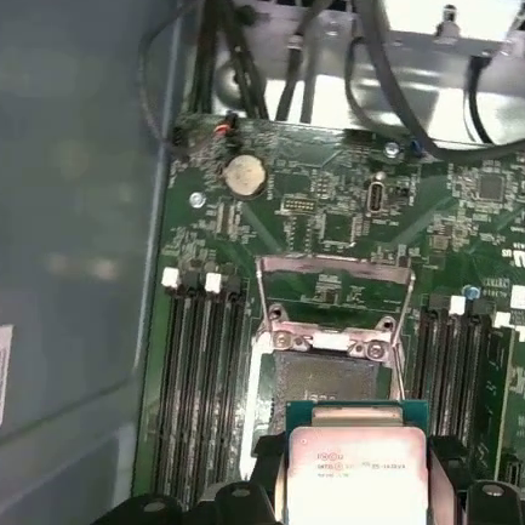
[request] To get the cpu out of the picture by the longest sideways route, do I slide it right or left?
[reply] left
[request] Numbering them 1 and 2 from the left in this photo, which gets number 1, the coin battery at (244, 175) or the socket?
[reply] the coin battery
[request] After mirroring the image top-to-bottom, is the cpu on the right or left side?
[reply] right
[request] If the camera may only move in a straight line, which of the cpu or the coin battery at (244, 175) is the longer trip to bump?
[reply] the coin battery
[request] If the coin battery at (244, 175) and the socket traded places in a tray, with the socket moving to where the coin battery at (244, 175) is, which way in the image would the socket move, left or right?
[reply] left
